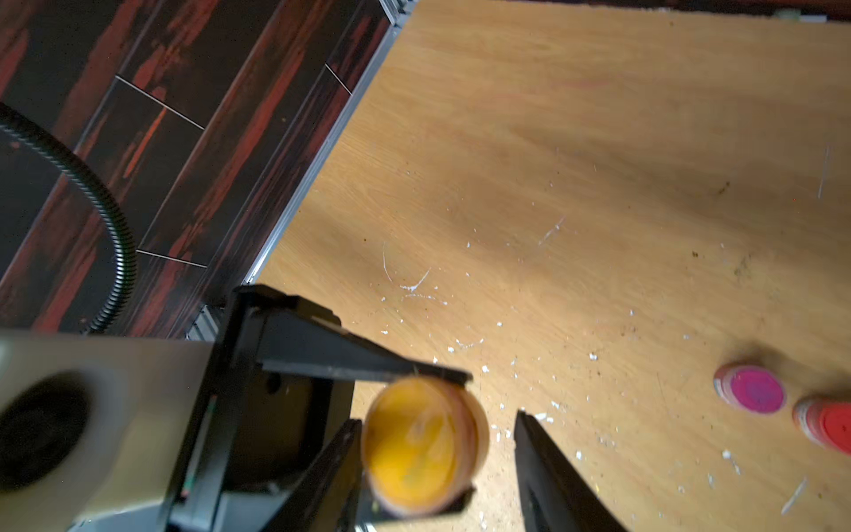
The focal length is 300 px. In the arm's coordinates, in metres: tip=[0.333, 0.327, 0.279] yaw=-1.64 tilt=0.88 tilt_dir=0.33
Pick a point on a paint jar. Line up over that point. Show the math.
Paint jar: at (421, 454)
Where the gripper would land: (432, 433)
Gap right in the image ≈ 0.004 m
Gap up in the image ≈ -0.003 m
Image right, in the arm's axes = (cos(yaw), sin(yaw)) = (cos(-1.64), sin(-1.64)) = (-0.069, -0.998)
Image up, in the arm's axes = (-sin(yaw), cos(yaw)) = (0.998, -0.069)
Move = gap right × image right + gap up × image up = 0.004 × (-0.069, -0.998) + (-0.003) × (0.998, -0.069) = (-0.003, -0.004) m
Target = tip + move = (0.333, 0.327) + (-0.003, -0.004) = (0.330, 0.323) m
Length of the move = √((-0.003)² + (-0.004)²) = 0.005 m
Already lined up (within 0.02 m)? 0.005 < 0.02, so yes
